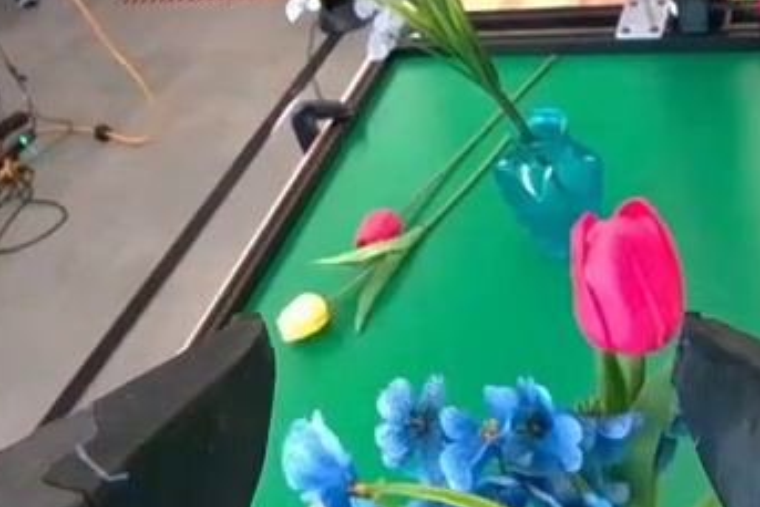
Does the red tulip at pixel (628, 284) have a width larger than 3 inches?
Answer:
no
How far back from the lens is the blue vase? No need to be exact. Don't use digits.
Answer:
twenty-two inches
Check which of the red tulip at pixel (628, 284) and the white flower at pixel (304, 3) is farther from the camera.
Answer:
the white flower
